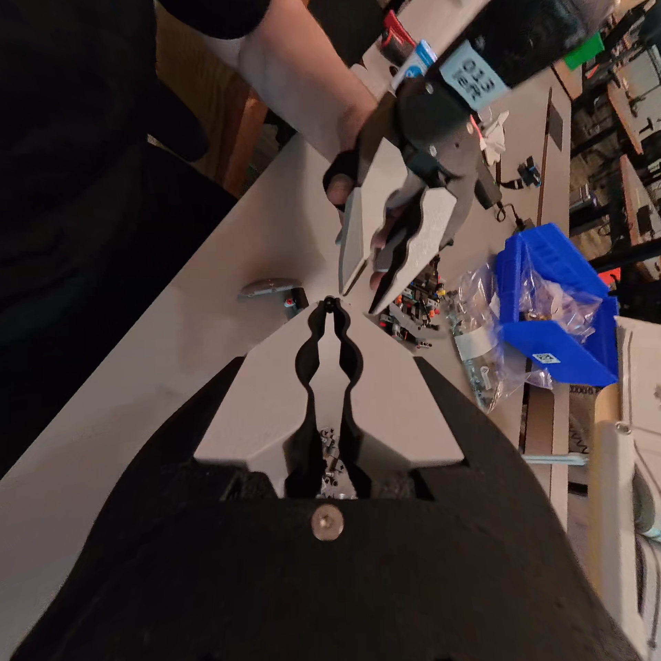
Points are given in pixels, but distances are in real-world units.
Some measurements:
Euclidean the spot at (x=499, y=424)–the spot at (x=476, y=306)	205 mm.
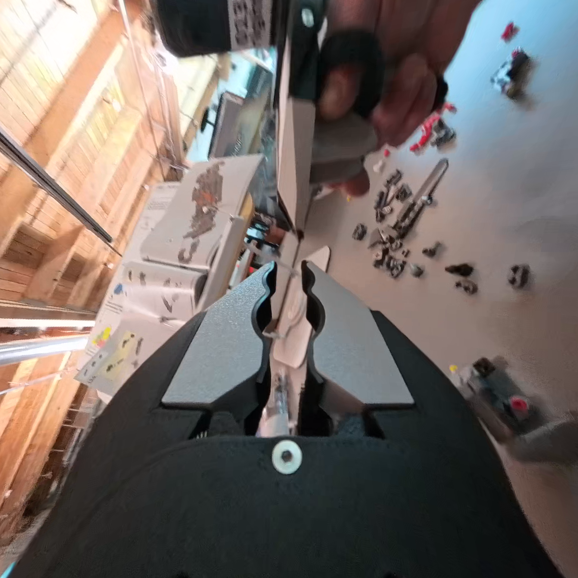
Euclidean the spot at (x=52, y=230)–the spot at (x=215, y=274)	4941 mm.
